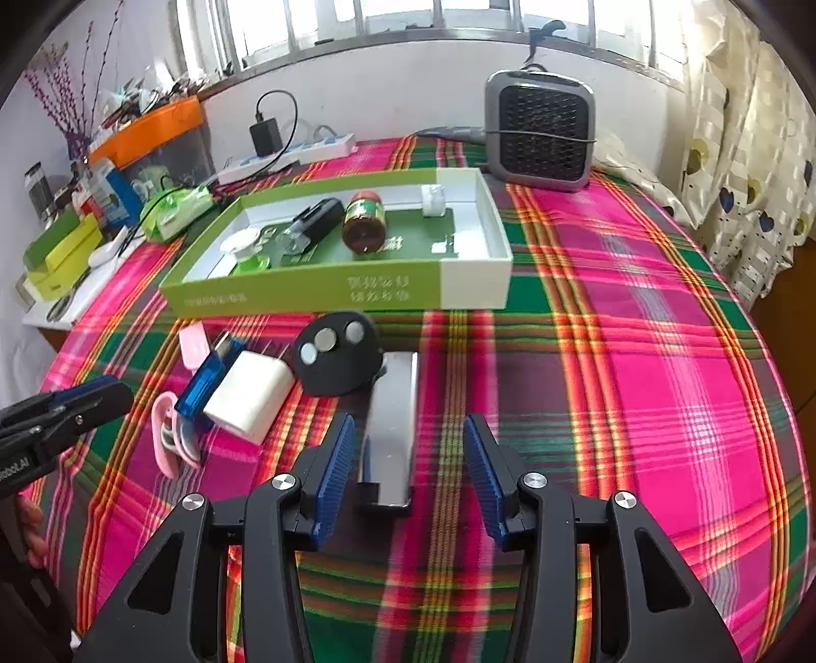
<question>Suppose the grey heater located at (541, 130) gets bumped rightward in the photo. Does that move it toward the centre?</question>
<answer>No</answer>
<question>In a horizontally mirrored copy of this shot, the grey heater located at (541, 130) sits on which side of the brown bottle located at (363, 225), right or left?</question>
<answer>Left</answer>
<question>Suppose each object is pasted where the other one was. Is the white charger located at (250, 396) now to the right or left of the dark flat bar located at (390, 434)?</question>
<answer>Right</answer>
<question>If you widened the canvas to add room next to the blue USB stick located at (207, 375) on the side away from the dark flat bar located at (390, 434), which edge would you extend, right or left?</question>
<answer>Left</answer>
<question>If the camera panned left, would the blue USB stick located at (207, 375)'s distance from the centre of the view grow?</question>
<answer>No</answer>
